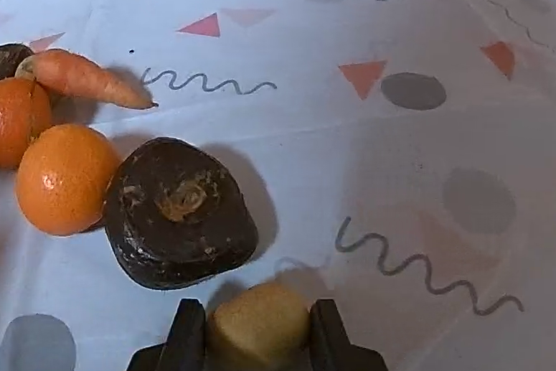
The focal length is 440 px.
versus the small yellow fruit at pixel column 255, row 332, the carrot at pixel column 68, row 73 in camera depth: farther
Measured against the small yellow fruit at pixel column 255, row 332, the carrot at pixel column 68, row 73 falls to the left in the image.
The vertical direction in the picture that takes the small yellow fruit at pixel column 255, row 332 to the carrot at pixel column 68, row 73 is up.
